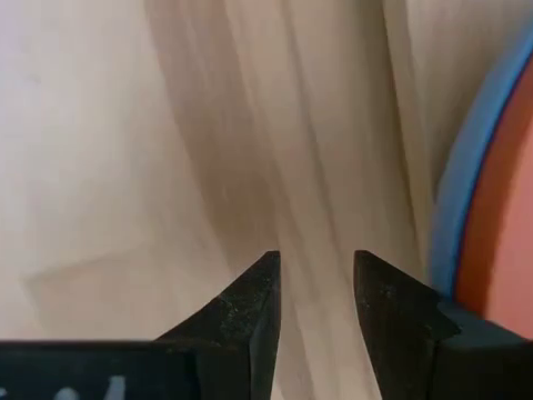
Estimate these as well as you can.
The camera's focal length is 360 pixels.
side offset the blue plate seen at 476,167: 0.036m right
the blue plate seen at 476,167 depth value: 0.088m
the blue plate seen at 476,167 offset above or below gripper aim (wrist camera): 0.033m up
